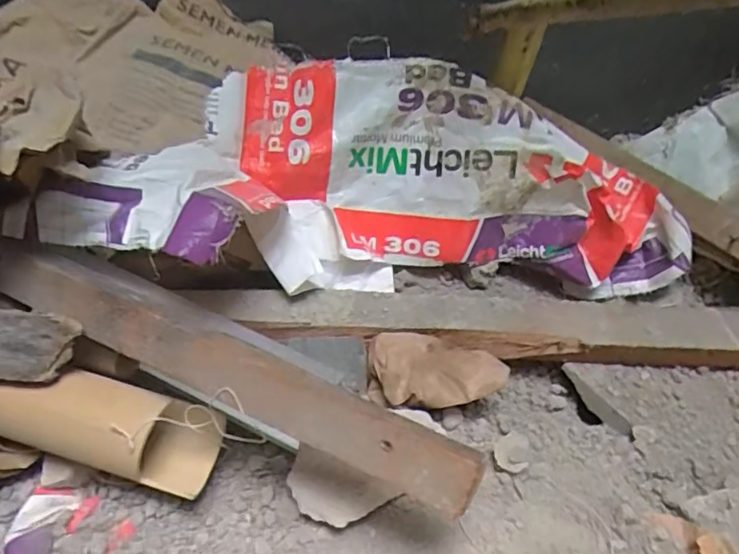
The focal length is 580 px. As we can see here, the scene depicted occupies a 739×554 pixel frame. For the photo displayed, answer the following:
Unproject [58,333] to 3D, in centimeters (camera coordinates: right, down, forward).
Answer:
(-23.6, 4.3, 43.7)

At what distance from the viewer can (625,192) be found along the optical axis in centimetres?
70.9

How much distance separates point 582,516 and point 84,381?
418mm

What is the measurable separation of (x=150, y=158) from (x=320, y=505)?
1.138 ft

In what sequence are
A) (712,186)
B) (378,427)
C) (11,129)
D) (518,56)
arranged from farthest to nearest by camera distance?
(712,186) → (518,56) → (11,129) → (378,427)

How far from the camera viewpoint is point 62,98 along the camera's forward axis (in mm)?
457

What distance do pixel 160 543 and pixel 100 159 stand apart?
13.12 inches

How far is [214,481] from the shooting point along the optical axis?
0.510 metres

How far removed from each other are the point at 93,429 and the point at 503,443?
0.337 metres

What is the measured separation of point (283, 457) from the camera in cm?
51.8

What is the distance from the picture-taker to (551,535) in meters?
0.459

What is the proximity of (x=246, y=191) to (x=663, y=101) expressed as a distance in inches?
29.10

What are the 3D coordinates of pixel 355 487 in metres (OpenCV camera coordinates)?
(-0.011, 0.169, 0.463)

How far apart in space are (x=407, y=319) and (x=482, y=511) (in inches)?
7.75

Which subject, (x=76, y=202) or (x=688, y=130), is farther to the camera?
(x=688, y=130)

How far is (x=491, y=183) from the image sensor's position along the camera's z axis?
2.155 feet

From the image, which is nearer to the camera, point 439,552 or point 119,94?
point 439,552

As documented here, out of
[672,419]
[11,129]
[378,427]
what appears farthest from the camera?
[672,419]

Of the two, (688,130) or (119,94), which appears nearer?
(119,94)

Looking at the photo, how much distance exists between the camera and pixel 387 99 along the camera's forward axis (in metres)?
0.665

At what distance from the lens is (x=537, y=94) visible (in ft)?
3.007

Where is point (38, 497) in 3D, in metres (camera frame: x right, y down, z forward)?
(-0.277, 0.185, 0.482)

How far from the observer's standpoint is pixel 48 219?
0.492 metres
